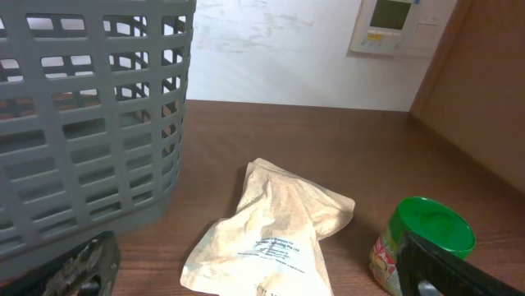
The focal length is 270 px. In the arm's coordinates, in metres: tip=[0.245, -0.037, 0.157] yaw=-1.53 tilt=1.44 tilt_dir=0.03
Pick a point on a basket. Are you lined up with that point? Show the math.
Basket: pixel (95, 53)
Spot straight below the gripper: below the image
Offset right in the image ≈ -0.108 m
Offset up in the image ≈ 0.106 m
Image right, in the arm's axes = (cos(yaw), sin(yaw)) = (cos(-1.53), sin(-1.53)) = (0.041, -0.999)
Image up, in the arm's axes = (-sin(yaw), cos(yaw)) = (0.999, 0.041)
Move = offset right × image right + offset up × image up = -0.108 × (0.041, -0.999) + 0.106 × (0.999, 0.041) = (0.101, 0.112) m
Target = tip + move = (0.245, -0.037) + (0.101, 0.112) = (0.346, 0.075) m
Length of the move = √(0.101² + 0.112²) = 0.151 m
Lined up (within 0.02 m)? 0.151 ≥ 0.02, so no
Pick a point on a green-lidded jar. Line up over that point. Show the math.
Green-lidded jar: pixel (422, 216)
Spot straight below the gripper: below the image
Offset right in the image ≈ 0.163 m
Offset up in the image ≈ 0.116 m
Image right, in the arm's axes = (cos(yaw), sin(yaw)) = (cos(-1.53), sin(-1.53)) = (0.041, -0.999)
Image up, in the arm's axes = (-sin(yaw), cos(yaw)) = (0.999, 0.041)
Move = offset right × image right + offset up × image up = 0.163 × (0.041, -0.999) + 0.116 × (0.999, 0.041) = (0.123, -0.158) m
Target = tip + move = (0.245, -0.037) + (0.123, -0.158) = (0.368, -0.195) m
Length of the move = √(0.123² + (-0.158)²) = 0.200 m
Already lined up (within 0.02 m)? 0.200 ≥ 0.02, so no
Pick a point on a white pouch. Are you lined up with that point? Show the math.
White pouch: pixel (256, 257)
Spot straight below the gripper: below the image
Offset right in the image ≈ 0.012 m
Offset up in the image ≈ 0.096 m
Image right, in the arm's axes = (cos(yaw), sin(yaw)) = (cos(-1.53), sin(-1.53)) = (0.041, -0.999)
Image up, in the arm's axes = (-sin(yaw), cos(yaw)) = (0.999, 0.041)
Move = offset right × image right + offset up × image up = 0.012 × (0.041, -0.999) + 0.096 × (0.999, 0.041) = (0.096, -0.008) m
Target = tip + move = (0.245, -0.037) + (0.096, -0.008) = (0.341, -0.045) m
Length of the move = √(0.096² + (-0.008)²) = 0.096 m
Lined up (within 0.02 m)? 0.096 ≥ 0.02, so no
